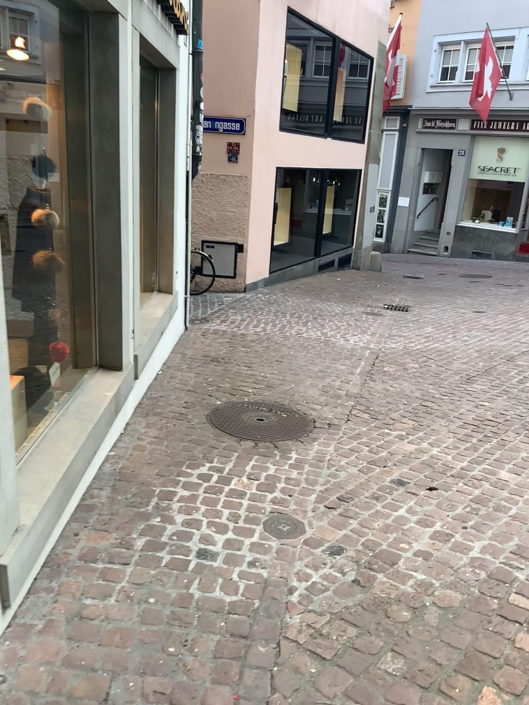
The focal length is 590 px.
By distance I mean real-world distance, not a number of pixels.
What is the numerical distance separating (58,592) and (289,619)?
84cm

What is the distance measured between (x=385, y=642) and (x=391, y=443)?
176 centimetres

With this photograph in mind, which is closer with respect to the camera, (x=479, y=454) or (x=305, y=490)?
(x=305, y=490)

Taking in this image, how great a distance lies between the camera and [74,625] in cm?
197

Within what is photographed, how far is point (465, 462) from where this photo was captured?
3.32 meters

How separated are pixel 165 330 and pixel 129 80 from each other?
213 centimetres

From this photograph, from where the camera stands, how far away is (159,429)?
364cm

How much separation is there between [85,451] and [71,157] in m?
1.59

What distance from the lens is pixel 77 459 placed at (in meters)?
2.59

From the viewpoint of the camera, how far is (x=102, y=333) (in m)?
3.45

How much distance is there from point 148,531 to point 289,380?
7.99 ft

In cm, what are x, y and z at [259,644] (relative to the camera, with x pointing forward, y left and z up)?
(196, 1, -100)

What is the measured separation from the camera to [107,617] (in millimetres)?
2020

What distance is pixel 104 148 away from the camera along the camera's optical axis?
3135 millimetres

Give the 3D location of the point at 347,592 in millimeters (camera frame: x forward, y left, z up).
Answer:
(2221, -317, -938)

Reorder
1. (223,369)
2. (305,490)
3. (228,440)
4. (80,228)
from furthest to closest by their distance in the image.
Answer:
(223,369)
(228,440)
(80,228)
(305,490)

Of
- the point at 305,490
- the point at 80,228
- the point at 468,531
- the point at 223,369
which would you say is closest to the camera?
the point at 468,531

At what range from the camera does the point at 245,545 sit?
2.50 metres

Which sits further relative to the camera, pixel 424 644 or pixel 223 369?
pixel 223 369

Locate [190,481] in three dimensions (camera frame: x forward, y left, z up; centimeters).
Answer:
(301, 38, -71)

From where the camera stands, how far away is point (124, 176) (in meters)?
3.29

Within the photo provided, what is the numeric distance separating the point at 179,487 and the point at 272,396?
1.57m

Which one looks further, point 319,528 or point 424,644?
point 319,528
